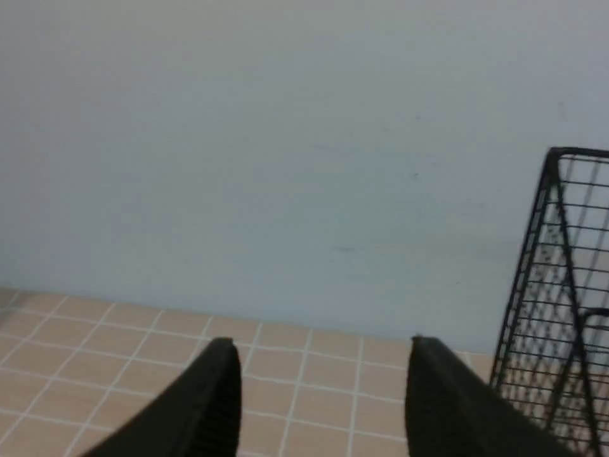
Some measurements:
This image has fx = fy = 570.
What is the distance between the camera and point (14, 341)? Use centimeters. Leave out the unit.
50.0
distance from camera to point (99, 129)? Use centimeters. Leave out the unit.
46.2
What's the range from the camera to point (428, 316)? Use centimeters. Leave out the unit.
52.2
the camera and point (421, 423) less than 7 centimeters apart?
No
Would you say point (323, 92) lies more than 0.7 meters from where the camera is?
No
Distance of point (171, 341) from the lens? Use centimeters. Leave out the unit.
51.8
